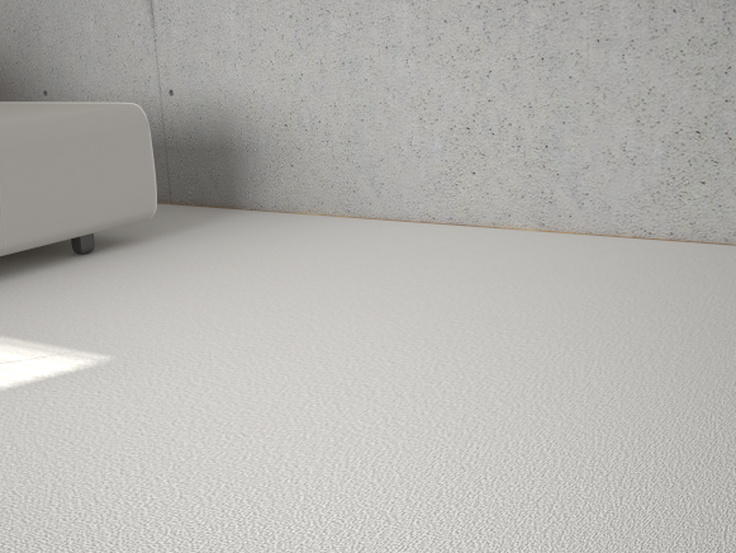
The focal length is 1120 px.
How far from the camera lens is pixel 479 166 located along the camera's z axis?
4.10 metres

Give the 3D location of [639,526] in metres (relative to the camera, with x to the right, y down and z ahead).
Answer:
(0.43, 0.39, 1.76)

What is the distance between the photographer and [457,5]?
157 inches

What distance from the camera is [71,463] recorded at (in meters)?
2.19

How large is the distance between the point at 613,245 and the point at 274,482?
199 cm

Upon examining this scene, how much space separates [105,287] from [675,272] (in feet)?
5.80

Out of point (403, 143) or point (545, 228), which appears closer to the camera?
point (545, 228)

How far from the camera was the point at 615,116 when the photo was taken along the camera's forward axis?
12.3 ft

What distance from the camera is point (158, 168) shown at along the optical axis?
201 inches

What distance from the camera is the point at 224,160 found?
4.85 metres

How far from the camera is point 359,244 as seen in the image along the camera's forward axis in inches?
157

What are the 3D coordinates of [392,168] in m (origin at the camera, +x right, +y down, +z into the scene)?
(0.09, -0.42, 4.33)

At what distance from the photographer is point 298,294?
10.9 feet

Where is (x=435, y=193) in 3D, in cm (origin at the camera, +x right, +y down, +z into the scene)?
(26, -32, 424)

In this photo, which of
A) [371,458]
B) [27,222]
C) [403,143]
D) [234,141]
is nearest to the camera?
[371,458]

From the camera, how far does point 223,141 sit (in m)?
4.83

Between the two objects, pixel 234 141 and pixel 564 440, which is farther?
pixel 234 141

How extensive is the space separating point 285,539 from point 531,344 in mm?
1068

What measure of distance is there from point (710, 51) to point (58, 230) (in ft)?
7.40

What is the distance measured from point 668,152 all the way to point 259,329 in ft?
5.06

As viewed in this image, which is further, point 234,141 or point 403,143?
point 234,141

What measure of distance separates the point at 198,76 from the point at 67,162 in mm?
1094

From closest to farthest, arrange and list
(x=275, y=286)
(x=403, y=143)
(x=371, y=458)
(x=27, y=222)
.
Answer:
(x=371, y=458) → (x=275, y=286) → (x=27, y=222) → (x=403, y=143)
